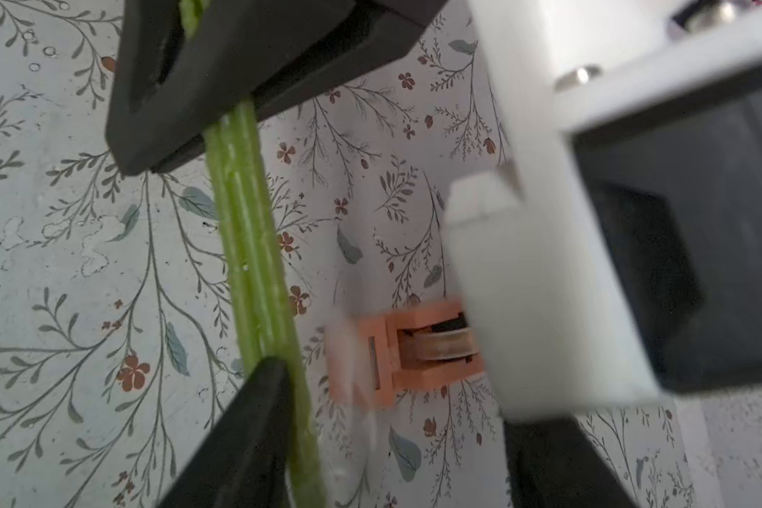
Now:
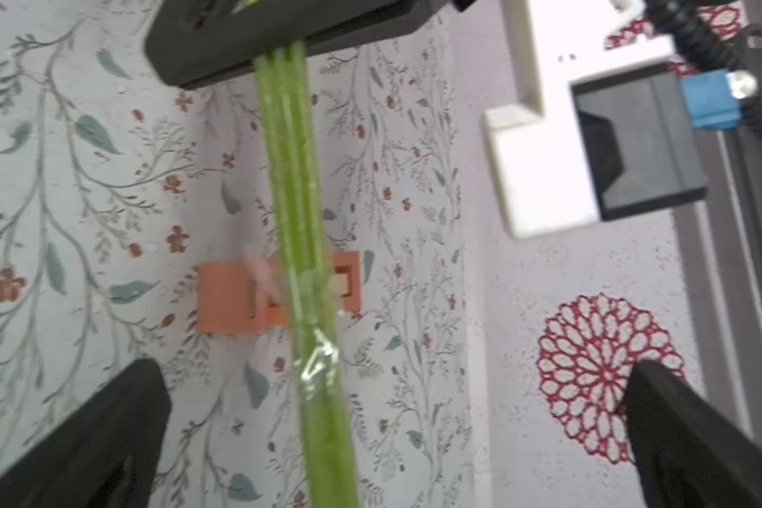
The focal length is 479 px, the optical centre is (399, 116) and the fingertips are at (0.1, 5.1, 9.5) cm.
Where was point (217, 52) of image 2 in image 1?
[158, 134]
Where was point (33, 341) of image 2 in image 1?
[163, 427]
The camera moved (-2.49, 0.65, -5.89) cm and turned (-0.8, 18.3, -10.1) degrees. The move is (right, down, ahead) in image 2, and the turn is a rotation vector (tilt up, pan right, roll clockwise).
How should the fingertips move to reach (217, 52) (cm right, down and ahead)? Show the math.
In image 1: (158, 134)
Lens distortion: small
Corrected for the turn = (158, 134) rotated by (0.8, -18.3, 10.1) degrees = (-78, 61)
Disparity in x = -78 - 217 = -295 px
Pixels from centre = -78 - 399 = -477 px
Depth = (focal length × move right - pixels from centre × move ahead) / disparity = (479 × (-2.49) - (-477) × (-5.89)) / (-295) = (-1192.71 - 2809.53) / (-295) = -4002.24 / (-295) = 13.6 cm
Right of the camera = (x - centre x) × depth / focal length = (217 - 399) × 13.6 / 479 = -5.2 cm
Down from the camera = (y - centre y) × depth / focal length = (52 - 116) × 13.6 / 479 = -1.8 cm
Offset = (right, down, depth) - fingertips = (-5.2, -1.8, 13.6) - (0.1, 5.1, 9.5) = (-5.3, -6.9, 4.1) cm
Between the fingers? no
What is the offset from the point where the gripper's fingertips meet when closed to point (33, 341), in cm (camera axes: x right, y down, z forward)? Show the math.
In image 1: (163, 427)
Lens distortion: small
Corrected for the turn = (163, 427) rotated by (0.8, -18.3, 10.1) degrees = (-140, 429)
Disparity in x = -140 - 33 = -173 px
Pixels from centre = -140 - 399 = -539 px
Depth = (focal length × move right - pixels from centre × move ahead) / disparity = (479 × (-2.49) - (-539) × (-5.89)) / (-173) = (-1192.71 - 3174.71) / (-173) = -4367.42 / (-173) = 25.2 cm
Right of the camera ≈ -19.3 cm
Down from the camera ≈ 11.1 cm
Offset = (right, down, depth) - fingertips = (-19.3, 11.1, 25.2) - (0.1, 5.1, 9.5) = (-19.4, 6.0, 15.7) cm
Between the fingers? no
